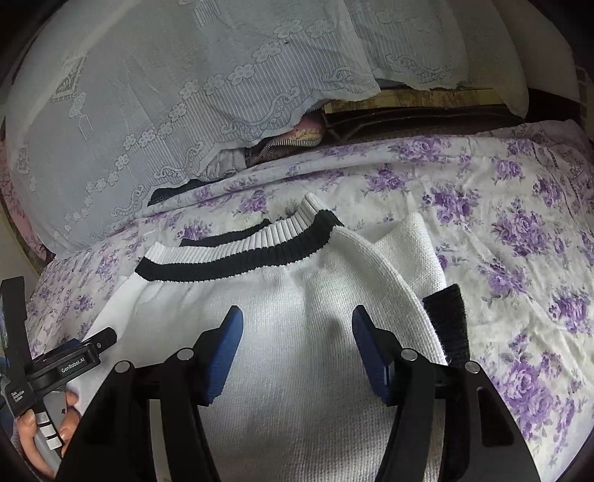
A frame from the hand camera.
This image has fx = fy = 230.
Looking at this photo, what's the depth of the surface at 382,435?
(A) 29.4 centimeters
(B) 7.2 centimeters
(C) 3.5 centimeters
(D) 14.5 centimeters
B
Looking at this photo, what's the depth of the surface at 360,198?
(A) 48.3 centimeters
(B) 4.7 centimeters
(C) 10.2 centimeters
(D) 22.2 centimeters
D
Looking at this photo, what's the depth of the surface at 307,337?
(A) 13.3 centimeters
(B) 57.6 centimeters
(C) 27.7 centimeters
A
